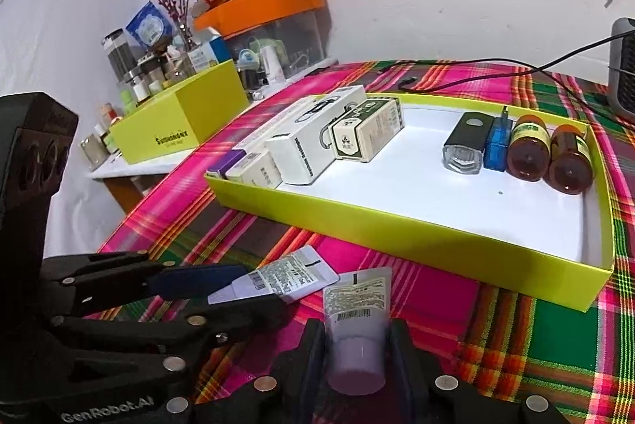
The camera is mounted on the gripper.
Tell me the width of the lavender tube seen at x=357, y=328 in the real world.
24 millimetres
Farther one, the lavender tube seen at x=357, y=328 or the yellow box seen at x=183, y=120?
My answer is the yellow box.
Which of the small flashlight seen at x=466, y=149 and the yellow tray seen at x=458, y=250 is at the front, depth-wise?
The yellow tray is nearer.
